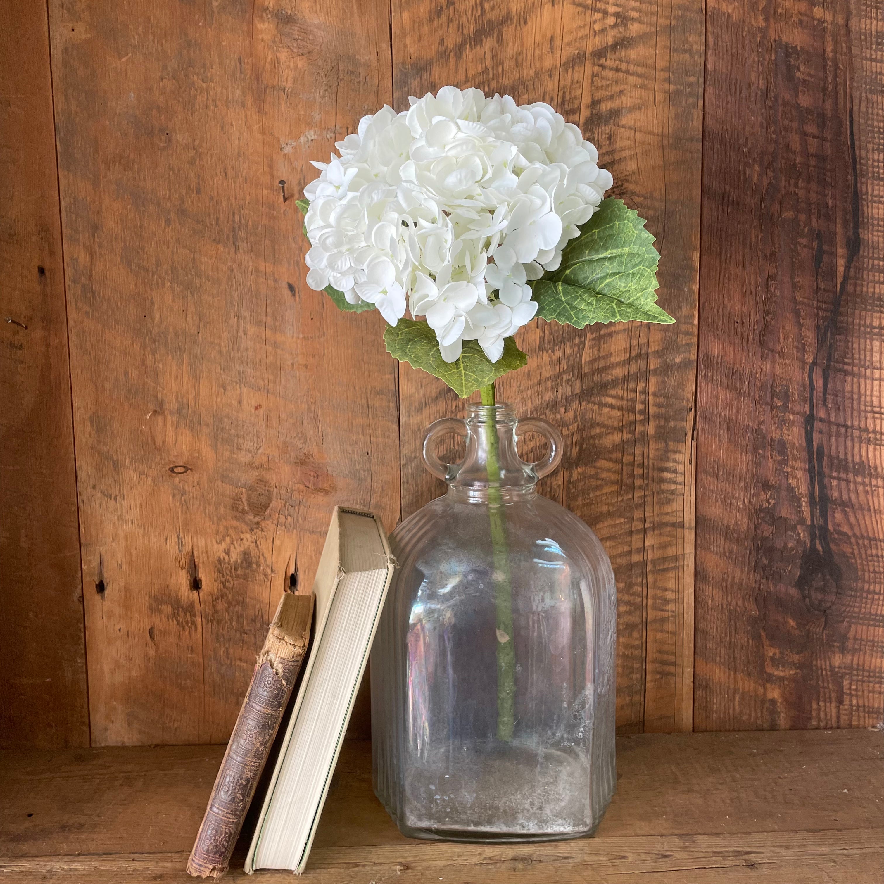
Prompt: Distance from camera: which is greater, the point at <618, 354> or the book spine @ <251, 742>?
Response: the point at <618, 354>

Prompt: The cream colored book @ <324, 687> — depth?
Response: 85.8 cm

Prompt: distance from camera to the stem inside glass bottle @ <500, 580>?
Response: 89.2 cm

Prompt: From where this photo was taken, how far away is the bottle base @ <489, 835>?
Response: 90.2 cm

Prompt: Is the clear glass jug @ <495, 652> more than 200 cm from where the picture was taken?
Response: no

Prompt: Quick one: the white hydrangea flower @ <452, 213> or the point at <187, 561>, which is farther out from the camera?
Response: the point at <187, 561>

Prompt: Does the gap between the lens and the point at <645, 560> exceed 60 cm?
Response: yes

